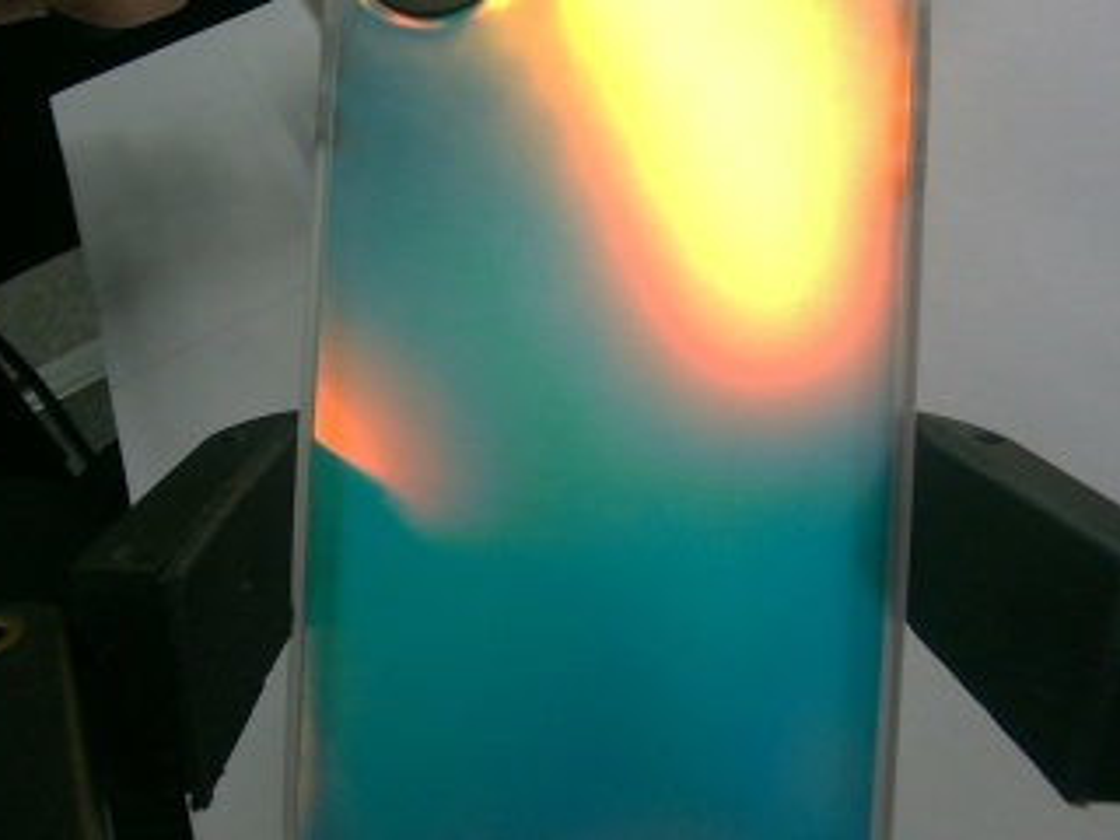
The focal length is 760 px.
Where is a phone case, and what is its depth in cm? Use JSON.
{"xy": [603, 505], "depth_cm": 7.9}
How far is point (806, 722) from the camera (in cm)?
7.8
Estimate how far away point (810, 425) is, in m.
0.078
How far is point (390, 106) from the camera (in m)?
0.079
